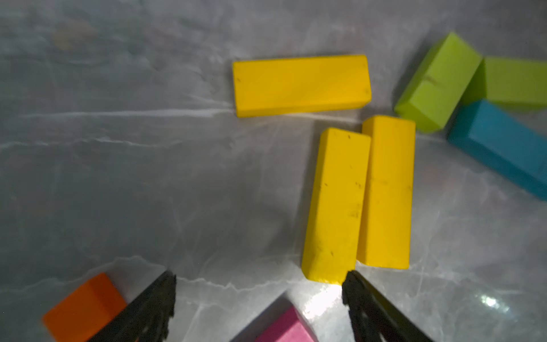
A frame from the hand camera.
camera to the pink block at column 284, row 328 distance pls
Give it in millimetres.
Roughly 115 mm
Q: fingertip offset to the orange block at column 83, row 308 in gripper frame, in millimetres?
Left: 101 mm, down: 23 mm, forward: 1 mm
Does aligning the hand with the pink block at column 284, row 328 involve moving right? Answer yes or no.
Yes
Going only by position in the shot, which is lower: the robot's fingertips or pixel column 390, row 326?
Pixel column 390, row 326
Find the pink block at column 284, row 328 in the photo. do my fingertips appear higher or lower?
Higher
